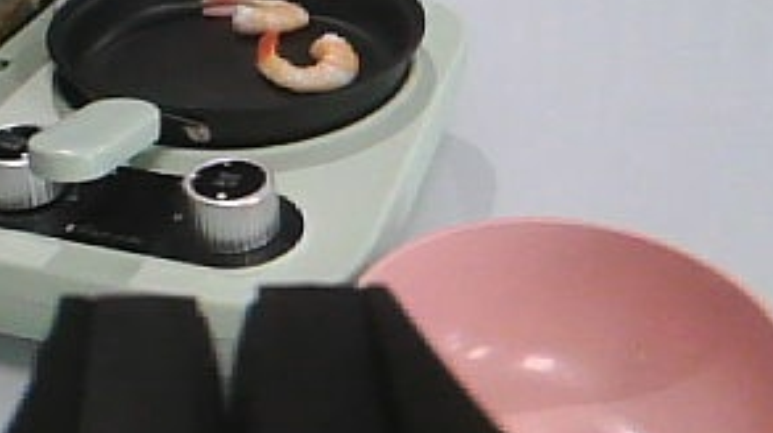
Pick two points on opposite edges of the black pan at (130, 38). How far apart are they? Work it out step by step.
Physical size: about 15.6 cm
Edge pixels: (48, 47), (415, 47)
Size in pixels = 415 - 48 = 367 px
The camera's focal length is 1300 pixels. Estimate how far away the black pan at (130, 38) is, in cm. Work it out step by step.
Distance from the camera = focal length * physical size / size in pixels = 1300 * 15.6 / 367 = 55.3 cm
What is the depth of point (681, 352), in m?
0.432
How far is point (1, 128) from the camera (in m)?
0.485
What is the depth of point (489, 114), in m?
0.638
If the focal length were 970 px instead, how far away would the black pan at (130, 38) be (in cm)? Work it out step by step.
Distance from the camera = focal length * physical size / size in pixels = 970 * 15.6 / 367 = 41.2 cm
